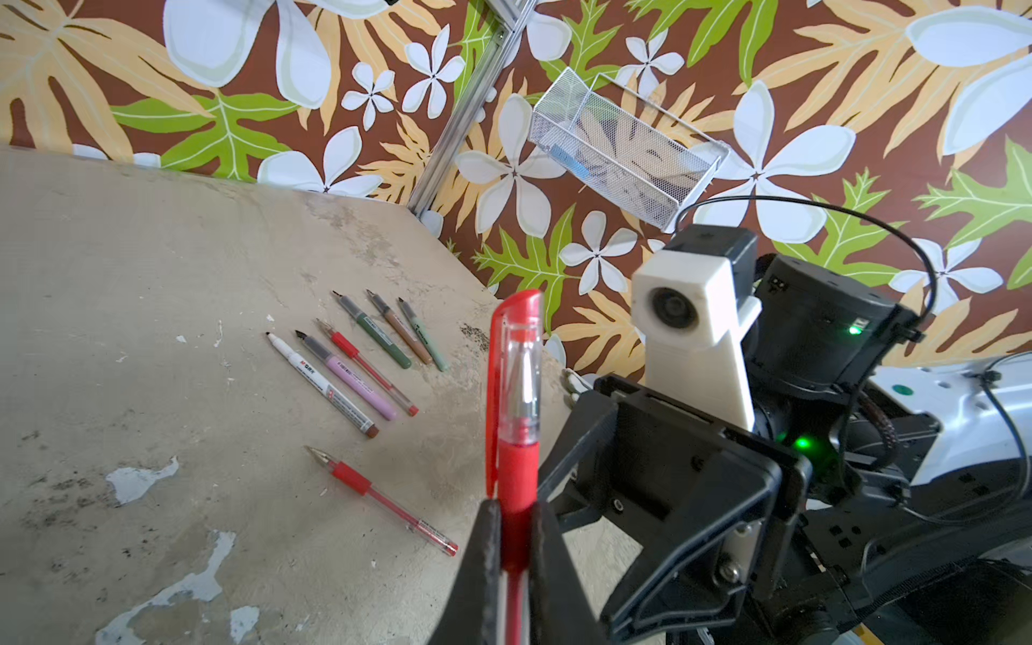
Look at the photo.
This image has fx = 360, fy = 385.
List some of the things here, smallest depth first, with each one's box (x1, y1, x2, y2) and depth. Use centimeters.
- white marker: [266, 332, 379, 439], 31.4 cm
- purple marker: [295, 330, 397, 420], 34.0 cm
- silver wire mesh basket: [528, 68, 729, 230], 61.8 cm

